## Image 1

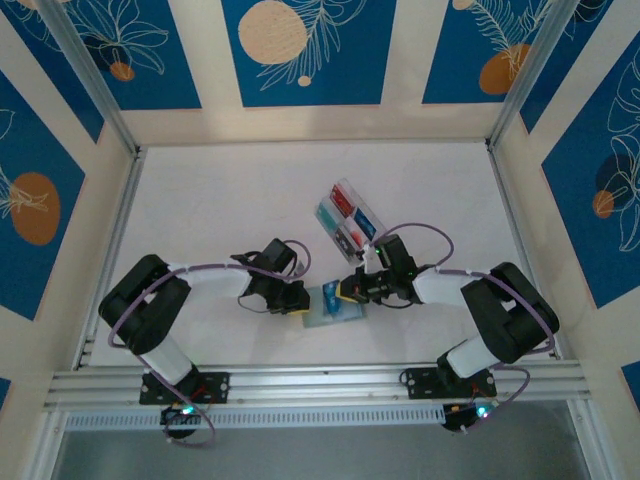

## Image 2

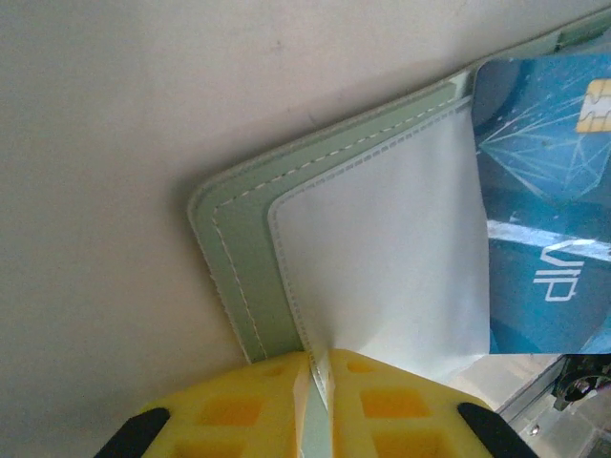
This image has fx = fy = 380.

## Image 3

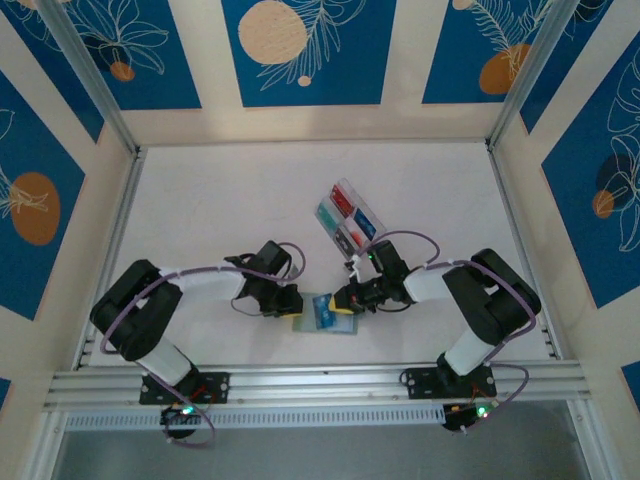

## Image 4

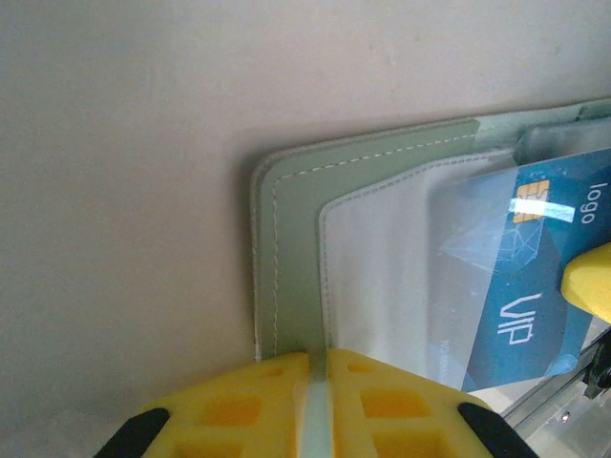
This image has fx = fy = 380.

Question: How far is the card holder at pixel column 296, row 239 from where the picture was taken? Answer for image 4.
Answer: Around 7.3 cm.

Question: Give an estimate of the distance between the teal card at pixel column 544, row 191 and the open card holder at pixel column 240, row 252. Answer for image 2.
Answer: About 7.5 cm, straight-line.

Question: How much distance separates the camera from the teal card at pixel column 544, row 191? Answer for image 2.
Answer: It's 9.0 cm away.

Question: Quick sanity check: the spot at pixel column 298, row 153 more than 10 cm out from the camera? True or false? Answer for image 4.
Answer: False.

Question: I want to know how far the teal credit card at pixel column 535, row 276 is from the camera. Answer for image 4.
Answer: It's 10.7 cm away.

